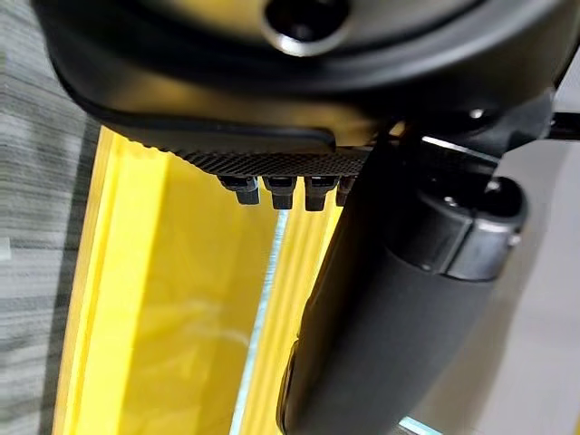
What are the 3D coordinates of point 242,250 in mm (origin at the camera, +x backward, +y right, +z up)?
(-699, -154, -59)

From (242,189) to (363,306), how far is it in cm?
10.6

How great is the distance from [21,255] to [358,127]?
2.278 feet

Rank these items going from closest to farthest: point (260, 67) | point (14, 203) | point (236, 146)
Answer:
point (260, 67) → point (236, 146) → point (14, 203)

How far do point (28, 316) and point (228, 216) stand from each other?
436 mm

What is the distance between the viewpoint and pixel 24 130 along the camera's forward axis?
45.5 centimetres

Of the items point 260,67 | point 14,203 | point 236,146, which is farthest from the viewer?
point 14,203

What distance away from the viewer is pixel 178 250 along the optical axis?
54.8 centimetres

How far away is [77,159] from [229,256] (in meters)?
0.358

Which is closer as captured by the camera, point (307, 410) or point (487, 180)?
point (487, 180)

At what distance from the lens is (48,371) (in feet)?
1.905

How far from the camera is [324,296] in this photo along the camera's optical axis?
0.071 meters

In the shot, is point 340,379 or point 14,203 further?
point 14,203

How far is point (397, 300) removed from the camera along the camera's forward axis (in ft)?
0.198

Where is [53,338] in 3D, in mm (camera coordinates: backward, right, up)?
(-576, -533, -238)

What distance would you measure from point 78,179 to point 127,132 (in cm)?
62.5

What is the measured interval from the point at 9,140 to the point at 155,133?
0.604 meters

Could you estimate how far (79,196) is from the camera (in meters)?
0.547

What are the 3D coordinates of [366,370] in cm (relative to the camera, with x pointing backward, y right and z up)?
(-7.1, 1.7, -3.7)

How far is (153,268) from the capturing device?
516mm

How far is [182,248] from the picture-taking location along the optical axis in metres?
0.554

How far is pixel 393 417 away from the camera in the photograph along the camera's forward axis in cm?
7.8
